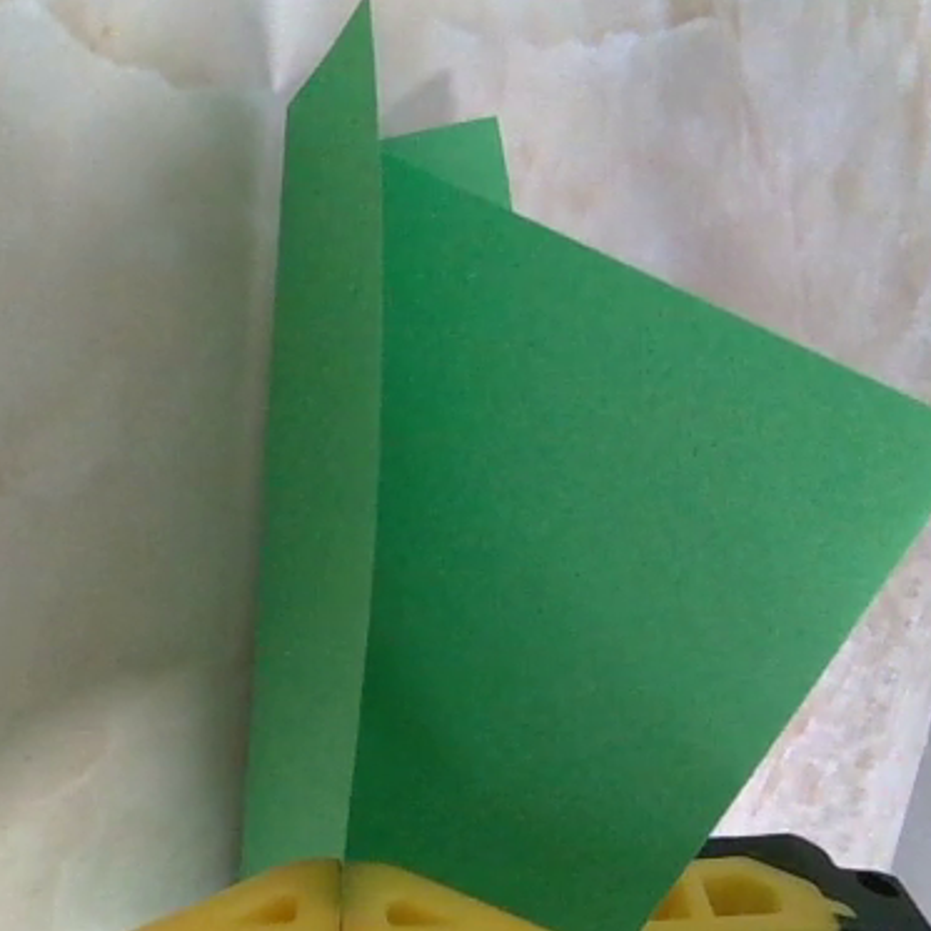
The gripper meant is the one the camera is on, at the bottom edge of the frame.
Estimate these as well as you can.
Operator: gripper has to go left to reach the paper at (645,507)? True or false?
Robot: false
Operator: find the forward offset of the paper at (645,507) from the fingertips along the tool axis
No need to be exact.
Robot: 21 mm
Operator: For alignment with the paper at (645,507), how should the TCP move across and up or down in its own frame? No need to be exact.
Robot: right 30 mm; up 33 mm
